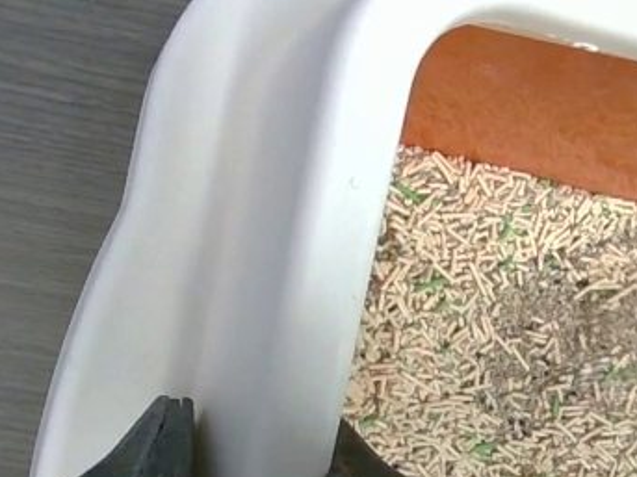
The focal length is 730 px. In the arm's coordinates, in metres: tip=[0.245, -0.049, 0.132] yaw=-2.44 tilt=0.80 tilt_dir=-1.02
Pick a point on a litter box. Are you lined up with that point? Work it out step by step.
Litter box: at (221, 297)
Spot straight below the gripper: (247, 418)
Error right in the picture ≈ -0.006 m
Error up in the picture ≈ 0.025 m
Picture right, in the arm's axes = (cos(yaw), sin(yaw)) = (cos(-2.44), sin(-2.44)) = (-0.764, -0.645)
Picture up, in the arm's axes = (-sin(yaw), cos(yaw)) = (0.645, -0.764)
Move = error right × picture right + error up × picture up = -0.006 × (-0.764, -0.645) + 0.025 × (0.645, -0.764) = (0.021, -0.015) m
Goal = tip + move = (0.245, -0.049) + (0.021, -0.015) = (0.266, -0.064) m
Distance to move = √(0.021² + (-0.015)²) = 0.026 m
Lined up (within 0.02 m)? 0.026 ≥ 0.02, so no
